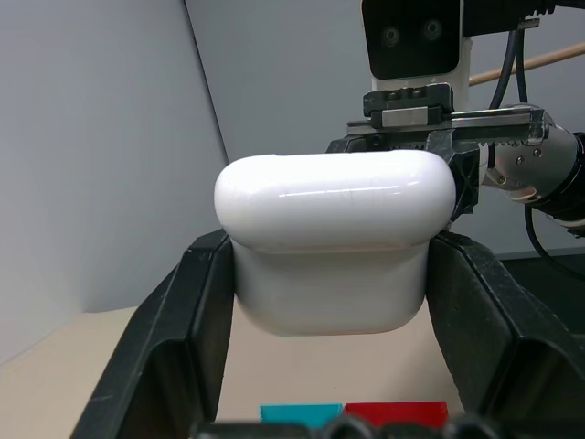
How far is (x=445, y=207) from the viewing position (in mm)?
73

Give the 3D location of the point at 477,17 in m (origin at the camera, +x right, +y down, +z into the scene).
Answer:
(0.078, -0.086, 0.148)

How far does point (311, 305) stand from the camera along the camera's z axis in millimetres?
89

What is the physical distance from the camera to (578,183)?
252mm

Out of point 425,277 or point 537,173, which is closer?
point 425,277

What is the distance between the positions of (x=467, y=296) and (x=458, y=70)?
0.124 metres

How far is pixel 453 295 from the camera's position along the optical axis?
0.077 meters

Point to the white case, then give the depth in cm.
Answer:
(335, 240), 7.6 cm

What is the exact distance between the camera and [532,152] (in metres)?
0.243

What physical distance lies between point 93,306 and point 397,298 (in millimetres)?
884

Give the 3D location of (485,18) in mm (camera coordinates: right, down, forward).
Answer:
(81, -85, 148)

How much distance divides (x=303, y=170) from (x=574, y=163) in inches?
10.40

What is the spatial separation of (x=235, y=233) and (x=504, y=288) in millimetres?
53

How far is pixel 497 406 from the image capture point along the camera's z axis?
0.065m

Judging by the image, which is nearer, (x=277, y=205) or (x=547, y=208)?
(x=277, y=205)

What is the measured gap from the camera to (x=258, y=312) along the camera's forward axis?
3.65 inches

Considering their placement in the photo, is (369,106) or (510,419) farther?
(369,106)

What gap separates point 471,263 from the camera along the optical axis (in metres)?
0.072
